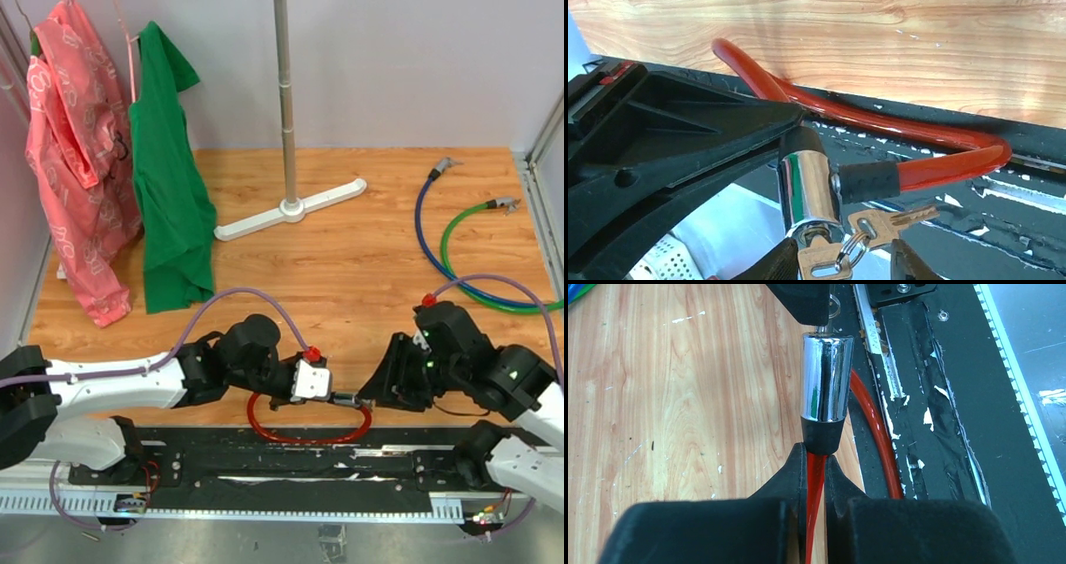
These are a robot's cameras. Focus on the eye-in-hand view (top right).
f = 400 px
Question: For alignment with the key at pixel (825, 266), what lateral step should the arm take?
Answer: 7 mm left

